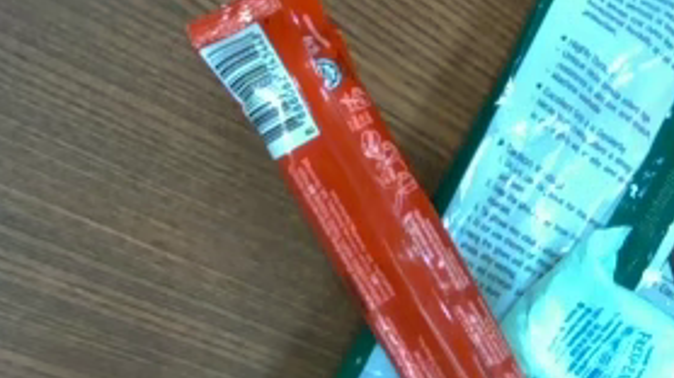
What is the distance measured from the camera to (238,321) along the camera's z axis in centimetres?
20.8

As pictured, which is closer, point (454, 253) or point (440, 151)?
point (454, 253)

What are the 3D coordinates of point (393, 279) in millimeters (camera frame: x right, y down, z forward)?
(14, 22, 192)

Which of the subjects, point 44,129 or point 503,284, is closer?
point 44,129

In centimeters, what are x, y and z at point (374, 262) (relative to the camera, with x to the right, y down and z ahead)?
(0.9, 1.8, 19.2)

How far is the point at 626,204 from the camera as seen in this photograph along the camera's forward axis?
0.222 meters

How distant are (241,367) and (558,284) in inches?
3.37

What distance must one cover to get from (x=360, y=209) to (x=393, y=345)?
0.112ft

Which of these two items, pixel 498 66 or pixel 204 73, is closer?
pixel 204 73

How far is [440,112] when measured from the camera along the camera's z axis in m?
0.215

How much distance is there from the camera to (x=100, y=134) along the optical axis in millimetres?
191

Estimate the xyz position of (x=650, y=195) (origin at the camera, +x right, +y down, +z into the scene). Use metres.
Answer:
(0.092, 0.002, 0.223)

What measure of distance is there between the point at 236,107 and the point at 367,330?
68 mm

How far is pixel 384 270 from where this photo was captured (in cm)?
19.2

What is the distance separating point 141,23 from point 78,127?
2.9cm

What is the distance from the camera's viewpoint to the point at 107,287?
197 millimetres

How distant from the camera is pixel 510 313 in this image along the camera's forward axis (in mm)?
206

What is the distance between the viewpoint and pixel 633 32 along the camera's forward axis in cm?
21.6

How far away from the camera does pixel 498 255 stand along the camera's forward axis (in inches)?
8.26

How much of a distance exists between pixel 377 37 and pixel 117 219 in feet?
0.261

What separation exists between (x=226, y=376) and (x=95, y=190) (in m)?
0.059
